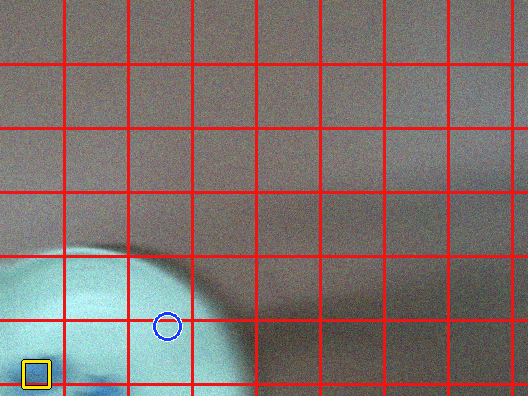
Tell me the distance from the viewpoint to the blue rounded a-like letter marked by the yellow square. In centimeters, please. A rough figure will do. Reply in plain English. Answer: 32 centimetres, roughly.
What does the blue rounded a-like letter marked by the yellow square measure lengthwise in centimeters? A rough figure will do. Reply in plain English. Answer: My estimate is 3 centimetres.
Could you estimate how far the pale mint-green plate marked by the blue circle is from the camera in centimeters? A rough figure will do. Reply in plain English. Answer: The camera is 31 centimetres from the pale mint-green plate marked by the blue circle.
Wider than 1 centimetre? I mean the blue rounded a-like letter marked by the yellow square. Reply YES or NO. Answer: YES
